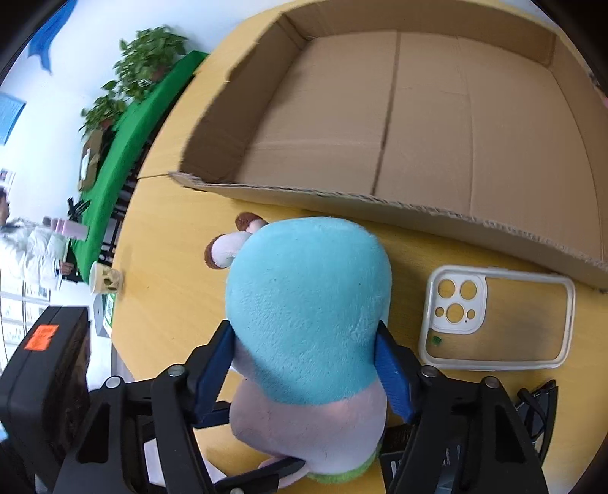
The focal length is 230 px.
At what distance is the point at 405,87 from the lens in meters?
0.180

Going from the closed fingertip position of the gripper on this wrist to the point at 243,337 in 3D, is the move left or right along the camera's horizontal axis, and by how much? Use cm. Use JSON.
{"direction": "left", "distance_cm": 2.9}

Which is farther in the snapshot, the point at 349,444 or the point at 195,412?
the point at 349,444

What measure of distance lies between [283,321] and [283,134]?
8.72 inches

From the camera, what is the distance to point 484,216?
136 mm

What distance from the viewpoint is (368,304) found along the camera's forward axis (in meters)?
0.104

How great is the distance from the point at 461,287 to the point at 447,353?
0.048 meters

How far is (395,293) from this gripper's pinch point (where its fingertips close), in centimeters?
7.8

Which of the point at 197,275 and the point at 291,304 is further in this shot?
the point at 197,275

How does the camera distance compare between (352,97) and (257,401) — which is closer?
(257,401)

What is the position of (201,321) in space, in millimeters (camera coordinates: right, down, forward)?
(-117, 71, 247)

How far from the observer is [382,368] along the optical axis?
0.094 meters

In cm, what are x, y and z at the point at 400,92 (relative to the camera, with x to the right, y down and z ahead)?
(10.2, -17.5, 18.2)

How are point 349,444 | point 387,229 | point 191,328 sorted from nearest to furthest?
1. point 349,444
2. point 387,229
3. point 191,328

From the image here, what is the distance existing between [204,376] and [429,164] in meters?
0.206

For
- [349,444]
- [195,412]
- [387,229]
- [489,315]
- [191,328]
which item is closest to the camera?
[195,412]

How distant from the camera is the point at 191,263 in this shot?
0.274 meters

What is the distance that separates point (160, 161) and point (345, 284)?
501mm

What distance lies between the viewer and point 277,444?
0.309 feet

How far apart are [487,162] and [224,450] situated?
404mm

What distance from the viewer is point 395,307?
0.163 meters

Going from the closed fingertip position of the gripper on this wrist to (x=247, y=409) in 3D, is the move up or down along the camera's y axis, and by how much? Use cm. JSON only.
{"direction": "down", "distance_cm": 4.3}

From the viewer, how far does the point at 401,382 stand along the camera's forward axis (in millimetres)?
72

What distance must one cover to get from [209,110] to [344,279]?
24.4 centimetres

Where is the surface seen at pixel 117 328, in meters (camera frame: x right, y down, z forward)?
(-0.394, 0.144, 0.368)

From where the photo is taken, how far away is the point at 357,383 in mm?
101

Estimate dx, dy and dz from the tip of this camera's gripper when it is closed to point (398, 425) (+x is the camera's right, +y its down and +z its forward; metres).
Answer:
(0.074, 0.092, 0.009)
